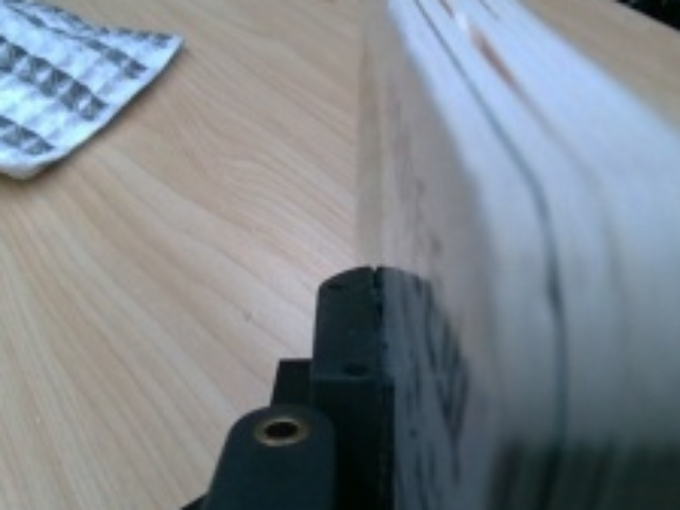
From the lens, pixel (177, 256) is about 10 inches away.
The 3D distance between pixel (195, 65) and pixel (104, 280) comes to 6 inches.
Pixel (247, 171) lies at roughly 12 inches from the camera.
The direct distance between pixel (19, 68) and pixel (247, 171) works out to 5 inches.
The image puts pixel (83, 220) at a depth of 10 inches.
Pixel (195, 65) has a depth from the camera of 14 inches.
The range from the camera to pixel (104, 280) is 9 inches.
